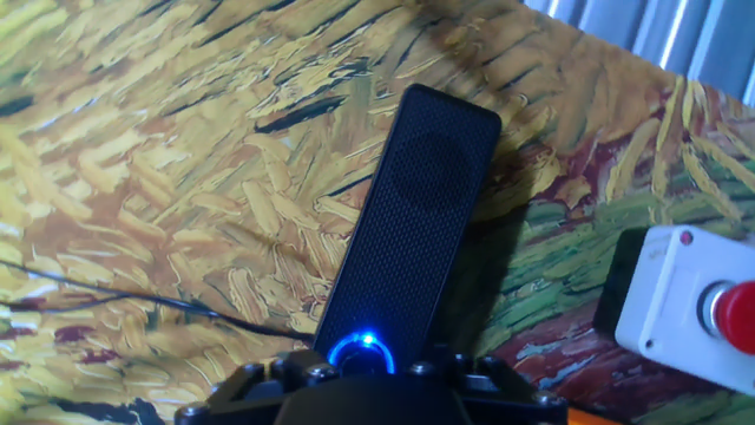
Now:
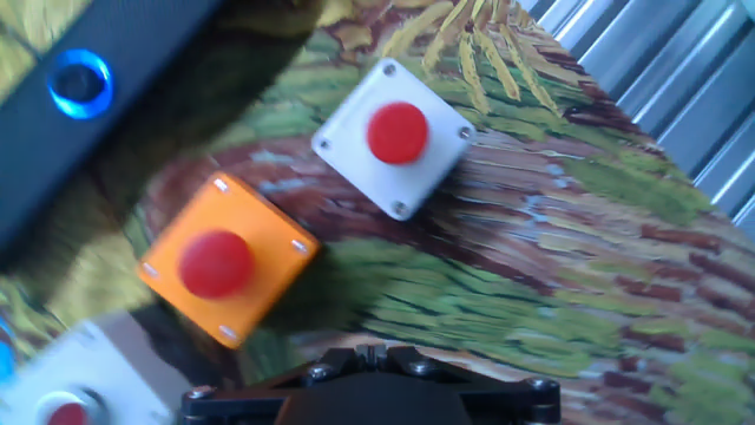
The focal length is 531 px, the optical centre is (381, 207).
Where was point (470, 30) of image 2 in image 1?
[688, 140]
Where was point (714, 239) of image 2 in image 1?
out of view
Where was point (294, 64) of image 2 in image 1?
[523, 244]
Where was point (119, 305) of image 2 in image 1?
out of view
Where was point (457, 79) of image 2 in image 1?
[696, 195]
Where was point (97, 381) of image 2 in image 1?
out of view
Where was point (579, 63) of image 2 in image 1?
out of view
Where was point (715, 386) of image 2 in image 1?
out of view
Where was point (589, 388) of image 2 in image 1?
out of view
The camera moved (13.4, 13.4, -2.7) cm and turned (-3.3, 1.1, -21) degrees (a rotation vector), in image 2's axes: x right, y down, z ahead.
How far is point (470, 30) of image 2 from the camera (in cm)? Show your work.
Match in image 1: (688, 140)
Lens distortion: small
With the camera's turn undone = (688, 140) rotated by (3.3, -1.1, 21) degrees = (685, 222)
Disparity in x = 685 - 470 = 215 px
Pixels from centre = 685 - 381 = 304 px
Depth = (focal length * move right - pixels from centre * move ahead) / disparity = (531 * 13.4 - 304 * (-2.7)) / 215 = (7115.4 - (-820.8)) / 215 = 7936.2 / 215 = 36.9 cm
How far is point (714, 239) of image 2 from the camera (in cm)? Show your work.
Match in image 1: out of view, so can't triangulate
Estimated depth ~ 37.2 cm
